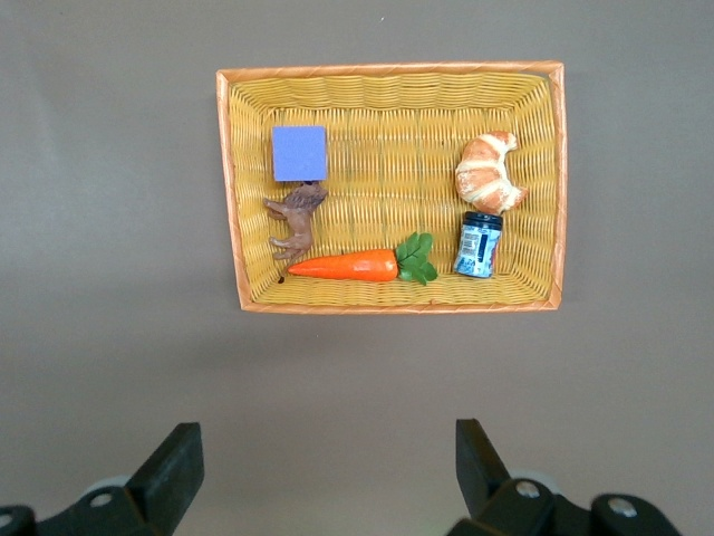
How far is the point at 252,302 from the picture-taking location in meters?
0.529

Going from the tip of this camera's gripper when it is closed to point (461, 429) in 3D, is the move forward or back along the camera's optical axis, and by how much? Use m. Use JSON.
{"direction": "back", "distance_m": 0.021}

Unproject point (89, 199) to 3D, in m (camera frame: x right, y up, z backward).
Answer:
(-0.364, 0.095, -0.577)

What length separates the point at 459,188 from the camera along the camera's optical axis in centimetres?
53.5

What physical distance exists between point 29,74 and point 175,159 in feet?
0.700

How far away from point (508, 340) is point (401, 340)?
0.482 feet

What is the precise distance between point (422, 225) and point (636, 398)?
0.390m

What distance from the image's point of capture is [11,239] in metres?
0.589

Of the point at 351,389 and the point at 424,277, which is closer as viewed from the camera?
the point at 424,277

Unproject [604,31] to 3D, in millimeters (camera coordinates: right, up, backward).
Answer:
(301, 293, -526)

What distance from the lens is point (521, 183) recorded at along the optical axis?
0.548m

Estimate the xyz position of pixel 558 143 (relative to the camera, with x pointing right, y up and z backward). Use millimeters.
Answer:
(229, 146, -495)

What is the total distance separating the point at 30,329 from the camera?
608 mm

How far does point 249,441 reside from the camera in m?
0.624

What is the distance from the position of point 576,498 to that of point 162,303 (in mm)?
658

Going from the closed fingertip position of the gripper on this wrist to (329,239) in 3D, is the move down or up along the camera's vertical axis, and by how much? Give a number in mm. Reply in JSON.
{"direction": "up", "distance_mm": 100}

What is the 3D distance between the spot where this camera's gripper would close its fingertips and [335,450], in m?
0.501

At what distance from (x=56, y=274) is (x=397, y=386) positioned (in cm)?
50.1

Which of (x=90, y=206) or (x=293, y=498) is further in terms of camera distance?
(x=293, y=498)

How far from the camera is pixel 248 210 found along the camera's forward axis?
53.0 centimetres

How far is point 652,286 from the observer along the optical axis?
22.62 inches

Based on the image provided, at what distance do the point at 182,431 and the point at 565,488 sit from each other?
65.9 centimetres

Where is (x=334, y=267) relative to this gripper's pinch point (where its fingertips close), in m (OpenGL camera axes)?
(-0.022, 0.063, -0.393)

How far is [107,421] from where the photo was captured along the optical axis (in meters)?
0.626

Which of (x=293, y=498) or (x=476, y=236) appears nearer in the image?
(x=476, y=236)
